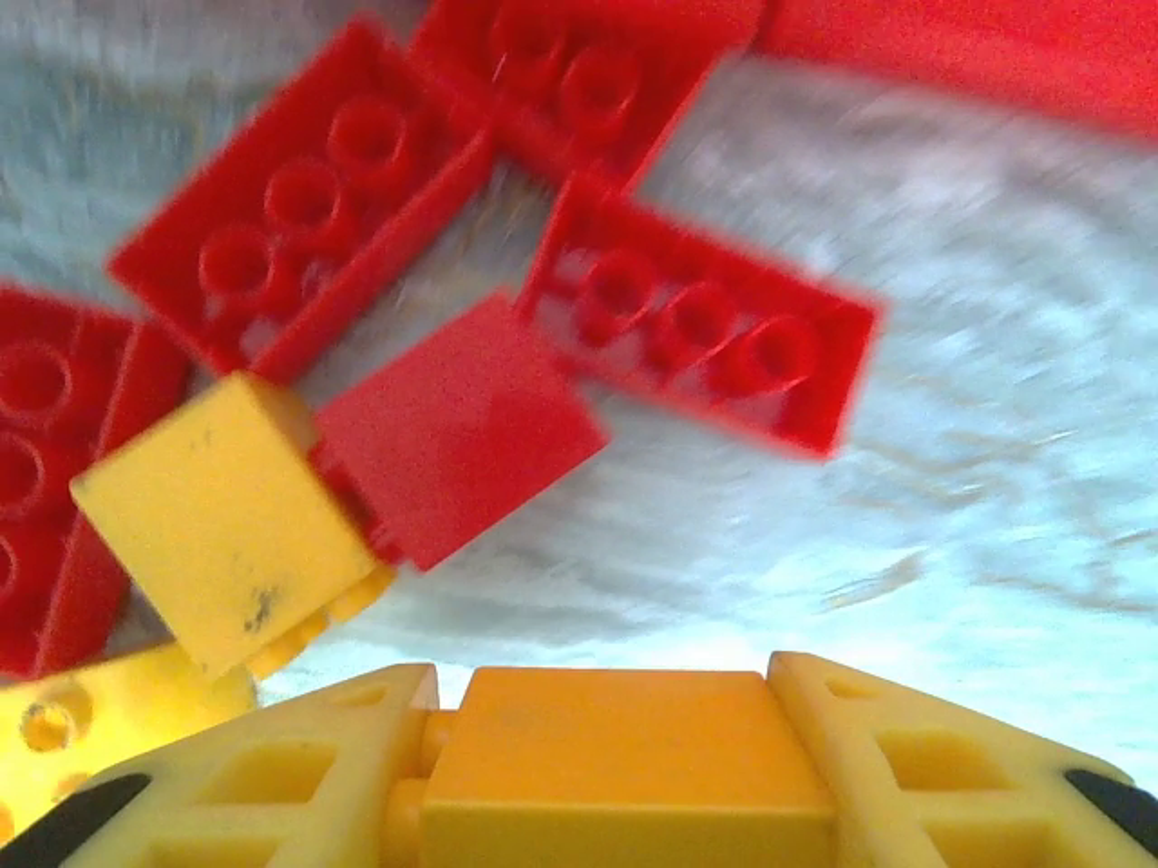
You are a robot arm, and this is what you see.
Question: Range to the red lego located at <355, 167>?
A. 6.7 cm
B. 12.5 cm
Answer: B.

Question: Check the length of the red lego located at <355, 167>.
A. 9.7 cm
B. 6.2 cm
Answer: B.

